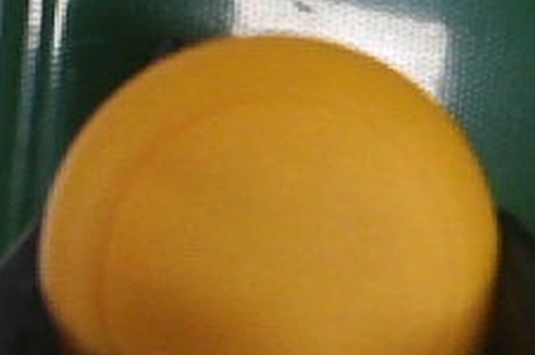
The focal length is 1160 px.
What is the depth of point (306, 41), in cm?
11.5
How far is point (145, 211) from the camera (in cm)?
10.1
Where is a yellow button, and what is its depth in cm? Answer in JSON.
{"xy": [268, 249], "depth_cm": 10.1}
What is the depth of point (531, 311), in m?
0.100
